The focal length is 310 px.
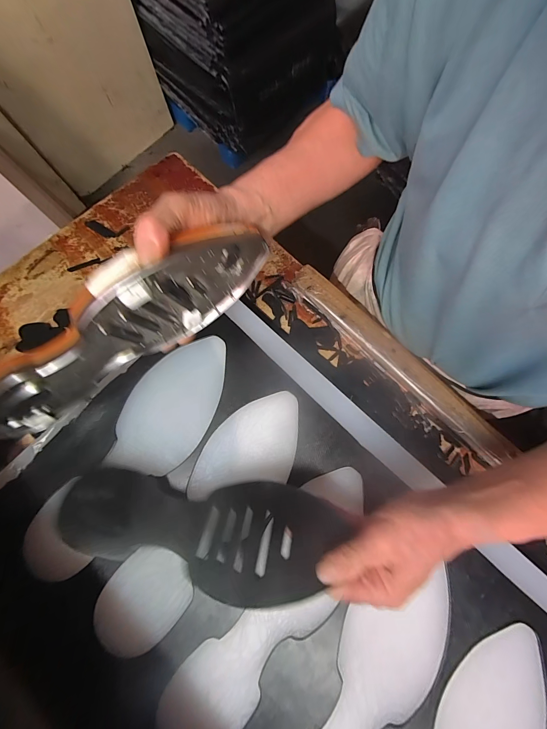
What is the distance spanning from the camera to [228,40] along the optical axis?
934 mm

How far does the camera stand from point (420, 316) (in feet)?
1.059

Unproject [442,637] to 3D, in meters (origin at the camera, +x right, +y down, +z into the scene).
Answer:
(0.169, 0.268, 0.325)

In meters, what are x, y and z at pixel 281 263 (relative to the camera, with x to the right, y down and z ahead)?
(0.013, -0.148, 0.436)

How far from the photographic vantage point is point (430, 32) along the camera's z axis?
179 millimetres

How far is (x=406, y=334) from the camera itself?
0.371 meters

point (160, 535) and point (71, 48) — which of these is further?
point (71, 48)

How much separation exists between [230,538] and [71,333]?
230 millimetres

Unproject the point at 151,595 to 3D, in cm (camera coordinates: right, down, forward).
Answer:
(-12.1, 22.9, 33.4)

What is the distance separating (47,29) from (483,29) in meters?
1.478

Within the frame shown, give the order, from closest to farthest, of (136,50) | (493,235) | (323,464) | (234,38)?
(493,235) → (323,464) → (234,38) → (136,50)

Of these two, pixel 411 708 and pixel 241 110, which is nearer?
pixel 411 708

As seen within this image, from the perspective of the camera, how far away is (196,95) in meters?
1.167

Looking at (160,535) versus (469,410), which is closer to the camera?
(160,535)

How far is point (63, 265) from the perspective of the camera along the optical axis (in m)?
0.427

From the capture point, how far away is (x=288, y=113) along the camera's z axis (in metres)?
1.235

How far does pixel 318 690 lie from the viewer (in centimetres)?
31.7

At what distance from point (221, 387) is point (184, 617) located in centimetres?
22.8

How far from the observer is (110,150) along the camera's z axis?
1.363 m

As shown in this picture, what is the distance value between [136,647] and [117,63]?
1.741 m

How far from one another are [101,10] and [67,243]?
1221mm

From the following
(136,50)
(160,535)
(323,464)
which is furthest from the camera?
(136,50)

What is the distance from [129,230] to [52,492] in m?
0.342
